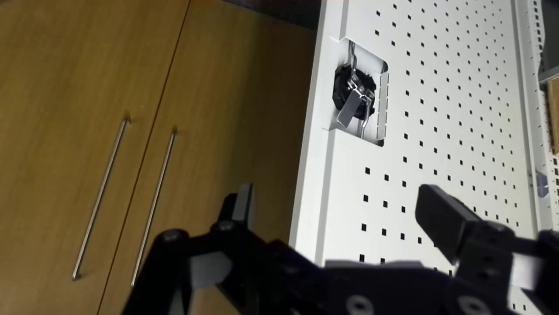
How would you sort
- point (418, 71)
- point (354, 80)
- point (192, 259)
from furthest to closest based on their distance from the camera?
point (418, 71), point (354, 80), point (192, 259)

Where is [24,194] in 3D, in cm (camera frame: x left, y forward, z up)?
(97.0, 115.8, -14.5)

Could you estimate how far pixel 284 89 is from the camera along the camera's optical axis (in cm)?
160.6

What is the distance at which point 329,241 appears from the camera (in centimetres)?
35.3

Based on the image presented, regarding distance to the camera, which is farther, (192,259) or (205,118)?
(205,118)

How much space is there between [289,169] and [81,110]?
0.965 metres

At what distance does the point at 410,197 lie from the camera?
444 mm

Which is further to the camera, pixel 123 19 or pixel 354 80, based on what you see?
pixel 123 19

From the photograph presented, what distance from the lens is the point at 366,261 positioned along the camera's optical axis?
0.377 metres

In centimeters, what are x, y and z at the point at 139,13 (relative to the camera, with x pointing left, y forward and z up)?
(67.8, 149.2, 71.6)

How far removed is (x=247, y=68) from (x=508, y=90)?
3.847ft

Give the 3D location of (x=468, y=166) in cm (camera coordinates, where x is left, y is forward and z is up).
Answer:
(-35.2, 54.5, -1.7)

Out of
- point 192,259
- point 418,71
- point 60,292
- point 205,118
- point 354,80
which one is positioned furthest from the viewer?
point 205,118

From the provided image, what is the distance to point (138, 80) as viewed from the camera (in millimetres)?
1407

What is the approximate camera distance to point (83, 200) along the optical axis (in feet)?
3.988

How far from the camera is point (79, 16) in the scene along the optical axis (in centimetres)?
137.9

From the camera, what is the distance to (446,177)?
50.2cm

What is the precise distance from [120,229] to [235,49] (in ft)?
3.417

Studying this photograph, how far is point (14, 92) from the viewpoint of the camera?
4.017ft

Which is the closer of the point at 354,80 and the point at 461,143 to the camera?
the point at 354,80

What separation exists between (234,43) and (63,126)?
0.898 m

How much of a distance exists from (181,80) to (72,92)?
0.462m

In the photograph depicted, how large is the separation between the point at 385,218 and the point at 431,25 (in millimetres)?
402
